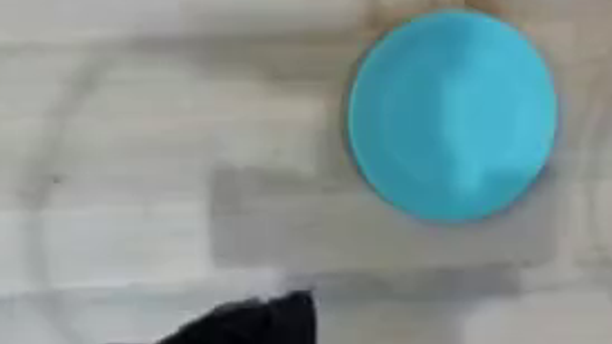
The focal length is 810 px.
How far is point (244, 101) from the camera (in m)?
0.449
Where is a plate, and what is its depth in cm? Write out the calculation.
Position in the image: (454, 112)
Edge pixels: (345, 116), (557, 116)
Size in the image = 557 − 345 = 212 px
Actual size ≈ 11.7 cm
Depth = focal length × actual size ÷ size in the image = 810 × 11.7 ÷ 212 = 44.7 cm
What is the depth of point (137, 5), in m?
0.438
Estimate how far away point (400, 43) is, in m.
0.440
